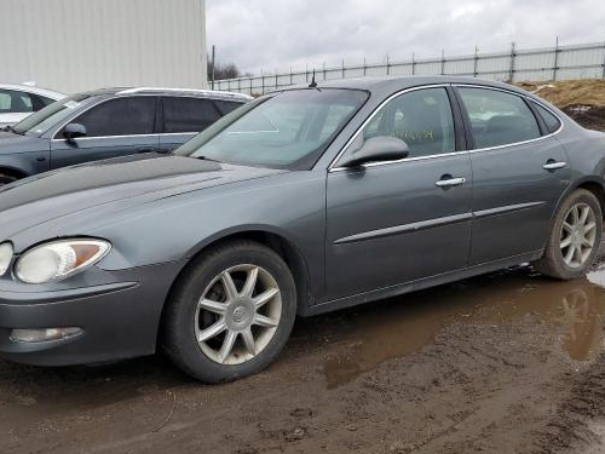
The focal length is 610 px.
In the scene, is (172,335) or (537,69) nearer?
(172,335)

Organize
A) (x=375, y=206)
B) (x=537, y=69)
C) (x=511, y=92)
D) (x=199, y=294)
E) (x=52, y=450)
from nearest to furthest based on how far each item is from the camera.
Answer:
(x=52, y=450) → (x=199, y=294) → (x=375, y=206) → (x=511, y=92) → (x=537, y=69)

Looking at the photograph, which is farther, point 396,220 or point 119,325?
point 396,220

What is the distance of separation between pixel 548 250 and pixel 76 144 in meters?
4.74

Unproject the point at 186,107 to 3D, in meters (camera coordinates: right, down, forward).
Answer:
(-1.37, -1.42, 7.15)

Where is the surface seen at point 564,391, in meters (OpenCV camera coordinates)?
(1.31, 0.83, 3.11)

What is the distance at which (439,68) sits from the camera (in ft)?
123

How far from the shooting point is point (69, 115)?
6538 millimetres

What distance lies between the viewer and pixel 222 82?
168 feet

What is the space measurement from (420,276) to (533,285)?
145cm

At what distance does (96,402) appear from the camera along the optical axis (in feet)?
9.51

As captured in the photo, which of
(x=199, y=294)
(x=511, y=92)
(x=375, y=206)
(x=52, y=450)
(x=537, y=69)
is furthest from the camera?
(x=537, y=69)

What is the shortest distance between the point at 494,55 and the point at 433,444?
35.2 meters

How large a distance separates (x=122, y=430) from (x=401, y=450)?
1.21 meters

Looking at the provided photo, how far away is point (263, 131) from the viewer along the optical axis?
4.06m

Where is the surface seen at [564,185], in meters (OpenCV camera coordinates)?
(1.97, -0.31, 4.65)

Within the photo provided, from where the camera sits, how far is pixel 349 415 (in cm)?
282

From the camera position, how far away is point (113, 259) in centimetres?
272

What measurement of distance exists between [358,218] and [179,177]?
3.39ft

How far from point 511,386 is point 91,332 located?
210cm

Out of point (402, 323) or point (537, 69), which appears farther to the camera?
point (537, 69)

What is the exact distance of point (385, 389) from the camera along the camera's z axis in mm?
3099

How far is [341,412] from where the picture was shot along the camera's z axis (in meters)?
2.85
